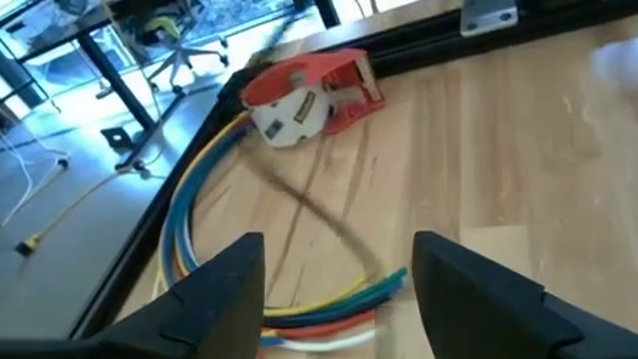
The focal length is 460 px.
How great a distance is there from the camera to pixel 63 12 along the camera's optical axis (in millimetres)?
2329

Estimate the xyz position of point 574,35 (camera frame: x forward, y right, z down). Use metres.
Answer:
(0.416, 0.222, -0.126)

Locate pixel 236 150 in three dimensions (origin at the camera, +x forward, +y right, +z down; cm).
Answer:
(50.2, -9.1, -3.1)

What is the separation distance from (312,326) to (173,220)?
0.637 feet

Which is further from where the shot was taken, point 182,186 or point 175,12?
point 175,12

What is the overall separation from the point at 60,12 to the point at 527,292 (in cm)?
278.0

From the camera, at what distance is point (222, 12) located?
10.958 feet

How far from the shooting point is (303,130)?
446 mm

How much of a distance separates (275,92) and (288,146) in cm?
5.7

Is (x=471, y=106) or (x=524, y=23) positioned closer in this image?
(x=471, y=106)

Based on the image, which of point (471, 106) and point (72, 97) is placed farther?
point (72, 97)

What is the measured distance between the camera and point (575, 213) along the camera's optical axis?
0.281 meters

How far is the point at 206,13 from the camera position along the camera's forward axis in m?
3.326

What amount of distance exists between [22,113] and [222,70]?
90.96 inches

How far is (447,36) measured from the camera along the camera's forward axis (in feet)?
1.532

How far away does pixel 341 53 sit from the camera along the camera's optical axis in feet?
1.436

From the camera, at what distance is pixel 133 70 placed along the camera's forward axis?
321.4 cm

